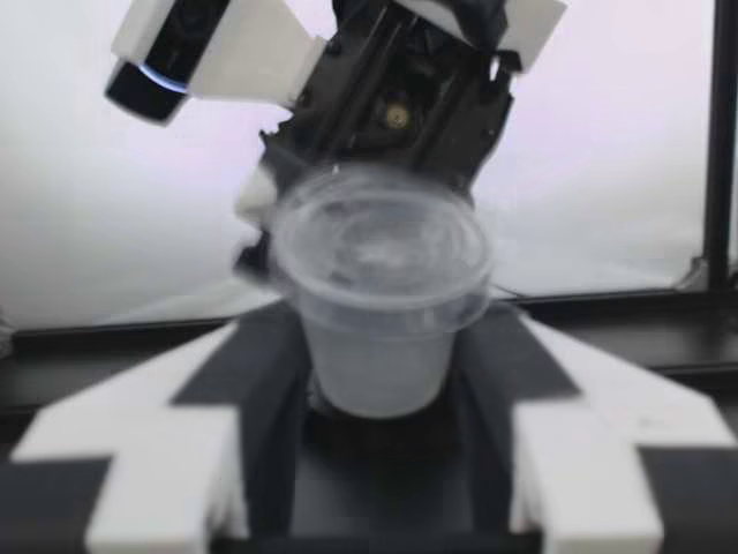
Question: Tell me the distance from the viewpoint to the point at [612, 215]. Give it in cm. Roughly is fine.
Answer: 85 cm

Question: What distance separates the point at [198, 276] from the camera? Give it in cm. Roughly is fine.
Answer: 89 cm

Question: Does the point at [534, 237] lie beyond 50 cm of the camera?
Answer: Yep

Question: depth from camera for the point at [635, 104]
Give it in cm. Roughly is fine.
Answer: 79 cm

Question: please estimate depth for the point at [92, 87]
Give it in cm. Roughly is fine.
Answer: 78 cm

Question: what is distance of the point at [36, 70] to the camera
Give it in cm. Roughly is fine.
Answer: 77 cm

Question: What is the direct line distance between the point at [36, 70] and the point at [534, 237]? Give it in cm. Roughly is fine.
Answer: 57 cm

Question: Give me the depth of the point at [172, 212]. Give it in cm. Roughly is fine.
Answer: 86 cm

